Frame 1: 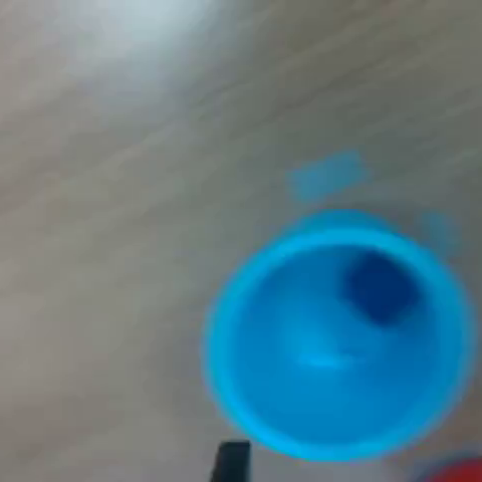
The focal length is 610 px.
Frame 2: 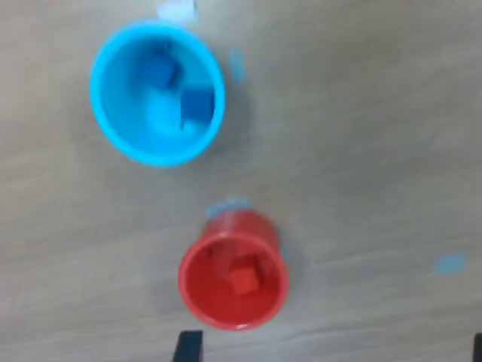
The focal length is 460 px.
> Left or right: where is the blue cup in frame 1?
right
